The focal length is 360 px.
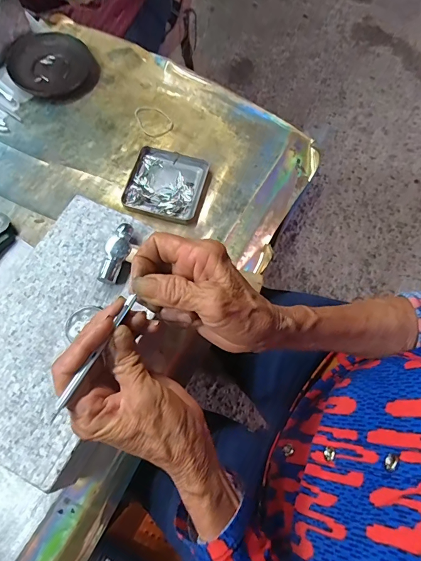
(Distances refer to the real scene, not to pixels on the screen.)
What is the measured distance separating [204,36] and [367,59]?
2.137 feet

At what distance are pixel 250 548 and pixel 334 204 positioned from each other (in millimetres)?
1041

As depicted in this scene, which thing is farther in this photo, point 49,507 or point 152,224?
point 152,224

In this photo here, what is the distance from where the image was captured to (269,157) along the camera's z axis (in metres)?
0.505

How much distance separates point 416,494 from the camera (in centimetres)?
20.3

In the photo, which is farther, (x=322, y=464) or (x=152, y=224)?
(x=152, y=224)

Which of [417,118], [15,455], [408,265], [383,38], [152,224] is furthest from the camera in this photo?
[383,38]

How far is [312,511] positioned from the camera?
0.276m

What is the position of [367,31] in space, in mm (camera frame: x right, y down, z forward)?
(634, -1001, 1477)

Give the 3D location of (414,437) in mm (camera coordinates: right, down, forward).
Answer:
(135, 104, 235)

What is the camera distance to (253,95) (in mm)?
1346

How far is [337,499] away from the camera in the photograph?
0.854 ft

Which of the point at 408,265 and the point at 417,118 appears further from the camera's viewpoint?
the point at 417,118

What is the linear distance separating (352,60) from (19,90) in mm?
1330

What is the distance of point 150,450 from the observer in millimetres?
219

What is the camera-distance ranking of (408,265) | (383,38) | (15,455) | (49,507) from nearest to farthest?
(15,455)
(49,507)
(408,265)
(383,38)

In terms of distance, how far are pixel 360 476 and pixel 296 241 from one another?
87.0 cm

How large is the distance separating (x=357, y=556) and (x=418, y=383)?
0.119 meters

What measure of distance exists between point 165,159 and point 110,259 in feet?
0.726

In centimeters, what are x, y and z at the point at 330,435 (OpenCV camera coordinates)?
(10.2, 13.2, 30.2)

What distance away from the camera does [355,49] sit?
4.712 feet

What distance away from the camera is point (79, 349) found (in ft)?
0.702

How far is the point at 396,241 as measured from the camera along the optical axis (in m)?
1.072
